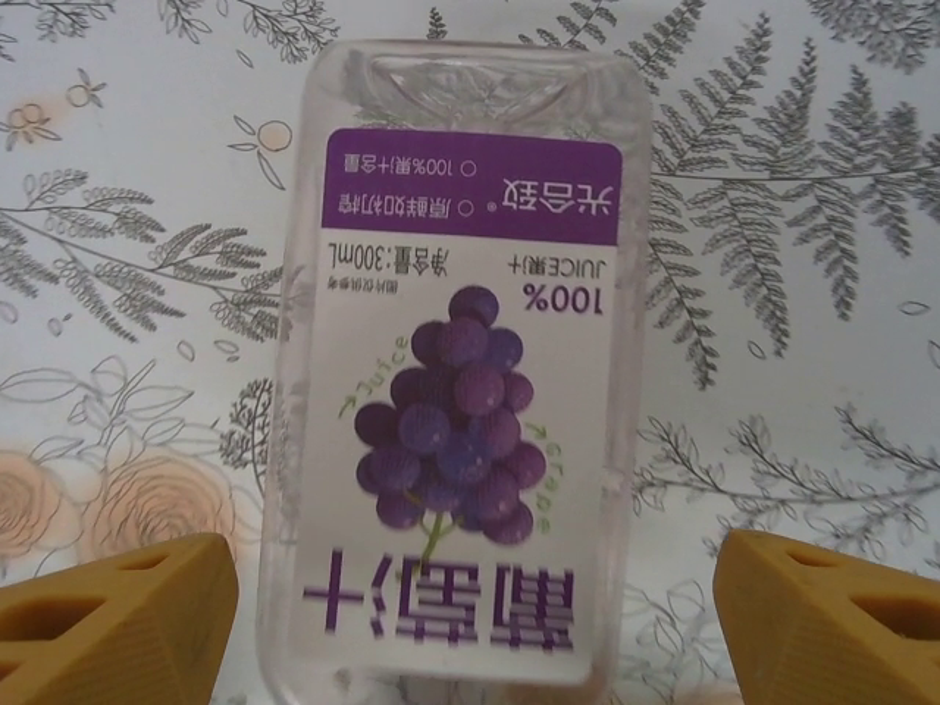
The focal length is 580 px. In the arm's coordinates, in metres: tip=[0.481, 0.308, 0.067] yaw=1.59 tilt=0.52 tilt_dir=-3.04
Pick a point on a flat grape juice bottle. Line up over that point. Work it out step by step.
Flat grape juice bottle: at (457, 382)
Where the gripper would land: (476, 553)
Offset right in the picture ≈ -0.002 m
Offset up in the picture ≈ 0.029 m
Picture right, in the arm's axes = (cos(yaw), sin(yaw)) = (cos(1.59), sin(1.59)) = (-0.019, 1.000)
Picture up, in the arm's axes = (-sin(yaw), cos(yaw)) = (-1.000, -0.019)
Move = offset right × picture right + offset up × picture up = -0.002 × (-0.019, 1.000) + 0.029 × (-1.000, -0.019) = (-0.029, -0.003) m
Target = tip + move = (0.481, 0.308) + (-0.029, -0.003) = (0.452, 0.305) m
Distance to move = √((-0.029)² + (-0.003)²) = 0.029 m
Lined up already (within 0.02 m)? 0.029 ≥ 0.02, so no
